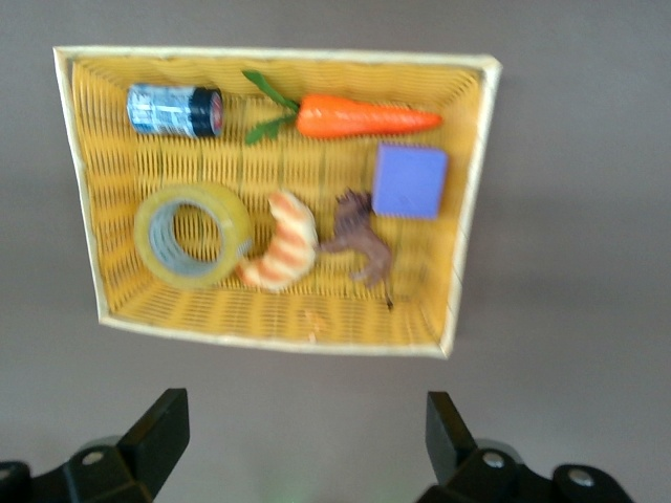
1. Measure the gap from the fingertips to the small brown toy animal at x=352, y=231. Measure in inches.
I'd put it at 10.9 inches.
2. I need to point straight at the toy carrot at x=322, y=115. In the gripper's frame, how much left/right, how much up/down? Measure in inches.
Move 0.1 inches left and 6.5 inches up.
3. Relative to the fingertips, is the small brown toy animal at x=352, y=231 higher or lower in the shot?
In the shot, the small brown toy animal at x=352, y=231 appears higher than the fingertips.
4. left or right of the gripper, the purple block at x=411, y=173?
Confirmed: right.
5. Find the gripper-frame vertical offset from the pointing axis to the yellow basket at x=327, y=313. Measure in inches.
Move 1.8 inches down.
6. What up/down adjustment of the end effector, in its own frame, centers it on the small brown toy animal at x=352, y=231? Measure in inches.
It's 2.0 inches up.
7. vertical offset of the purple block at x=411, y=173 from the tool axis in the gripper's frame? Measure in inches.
Go 4.3 inches up.
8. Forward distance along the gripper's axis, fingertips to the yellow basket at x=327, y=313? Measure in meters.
It's 0.299 meters.
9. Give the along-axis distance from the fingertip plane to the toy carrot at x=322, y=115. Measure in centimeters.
It's 24.5 centimeters.
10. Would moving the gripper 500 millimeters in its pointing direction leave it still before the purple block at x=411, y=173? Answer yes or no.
no
